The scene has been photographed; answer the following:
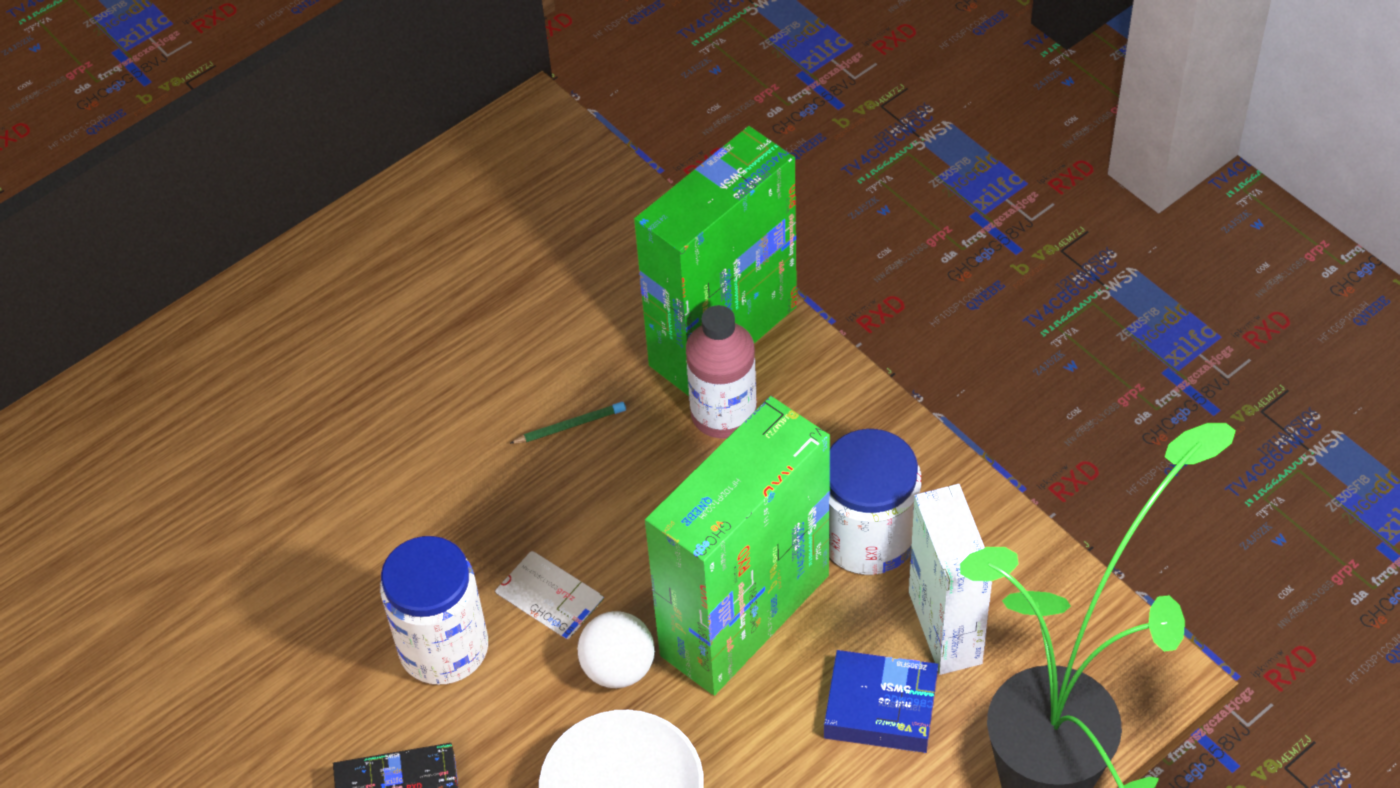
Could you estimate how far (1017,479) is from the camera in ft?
10.388

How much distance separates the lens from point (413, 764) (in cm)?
201.3

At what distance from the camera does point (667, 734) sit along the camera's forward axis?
2009 millimetres

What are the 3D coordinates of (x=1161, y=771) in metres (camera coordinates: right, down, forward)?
(0.569, 0.466, 2.907)

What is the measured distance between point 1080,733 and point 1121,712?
13.1 centimetres

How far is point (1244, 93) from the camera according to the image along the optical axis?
3358 mm

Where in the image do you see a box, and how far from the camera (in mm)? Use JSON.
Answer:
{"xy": [740, 544], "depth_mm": 1923}

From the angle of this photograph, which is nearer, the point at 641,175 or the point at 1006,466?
the point at 641,175

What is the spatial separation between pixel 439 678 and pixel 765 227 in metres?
0.505

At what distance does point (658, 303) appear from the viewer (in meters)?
2.172

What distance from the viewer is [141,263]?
2.280m

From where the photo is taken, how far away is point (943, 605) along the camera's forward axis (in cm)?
197.8

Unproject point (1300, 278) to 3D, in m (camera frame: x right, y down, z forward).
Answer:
(0.852, -0.164, 3.345)

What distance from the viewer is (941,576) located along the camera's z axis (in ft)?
6.422

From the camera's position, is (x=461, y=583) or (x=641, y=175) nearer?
(x=461, y=583)

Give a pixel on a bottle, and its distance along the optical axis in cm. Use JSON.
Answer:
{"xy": [720, 373], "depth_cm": 214.1}

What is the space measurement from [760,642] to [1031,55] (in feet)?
5.792

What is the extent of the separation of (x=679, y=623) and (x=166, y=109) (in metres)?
0.691

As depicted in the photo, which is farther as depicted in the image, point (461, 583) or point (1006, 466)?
point (1006, 466)
